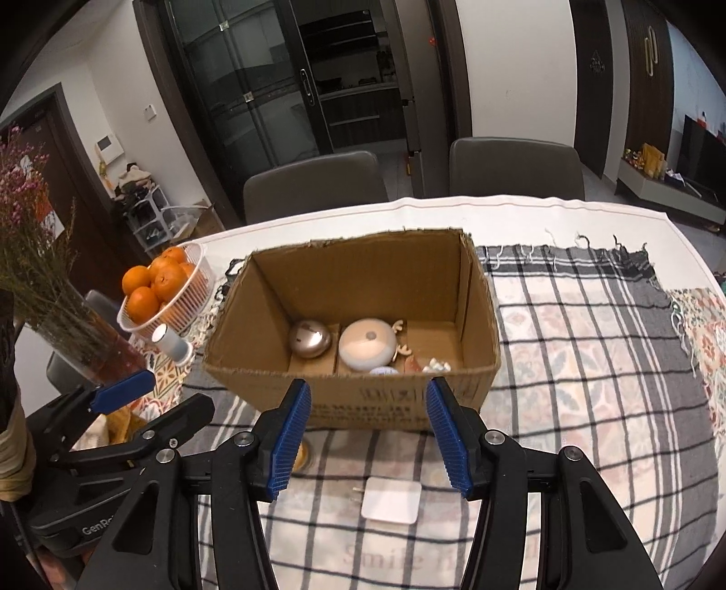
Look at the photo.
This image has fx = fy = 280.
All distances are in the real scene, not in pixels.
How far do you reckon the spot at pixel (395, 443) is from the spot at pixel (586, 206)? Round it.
65 cm.

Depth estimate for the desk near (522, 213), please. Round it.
48 cm.

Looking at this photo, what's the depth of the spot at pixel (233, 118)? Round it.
115 cm.

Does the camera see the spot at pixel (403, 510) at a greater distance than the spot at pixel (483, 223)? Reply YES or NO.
NO.

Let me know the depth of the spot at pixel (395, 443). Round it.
28 cm.

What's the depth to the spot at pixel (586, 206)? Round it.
47 cm.

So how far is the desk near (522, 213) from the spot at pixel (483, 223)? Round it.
10 cm.

